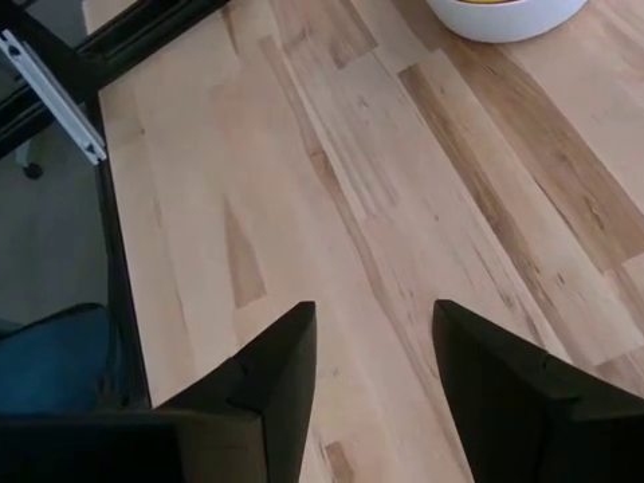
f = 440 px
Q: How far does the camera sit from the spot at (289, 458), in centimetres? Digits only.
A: 7.3
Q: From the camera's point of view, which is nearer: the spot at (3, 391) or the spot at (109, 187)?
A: spot at (109, 187)
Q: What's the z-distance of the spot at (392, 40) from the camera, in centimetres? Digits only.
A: 40.1
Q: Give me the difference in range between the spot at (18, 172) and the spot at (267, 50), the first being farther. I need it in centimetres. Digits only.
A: 164.8
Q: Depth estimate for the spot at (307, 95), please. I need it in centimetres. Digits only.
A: 41.9
